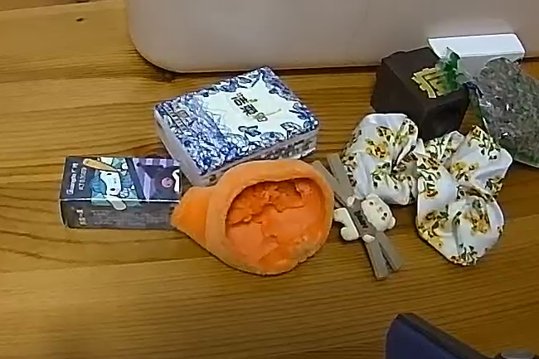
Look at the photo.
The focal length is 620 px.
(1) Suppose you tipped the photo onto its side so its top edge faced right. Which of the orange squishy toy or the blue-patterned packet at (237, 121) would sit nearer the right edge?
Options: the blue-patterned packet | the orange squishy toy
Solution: the blue-patterned packet
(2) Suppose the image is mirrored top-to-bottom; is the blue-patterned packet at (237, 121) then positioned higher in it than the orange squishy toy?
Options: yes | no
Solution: no
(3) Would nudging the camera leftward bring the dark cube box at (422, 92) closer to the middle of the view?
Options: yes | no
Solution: no
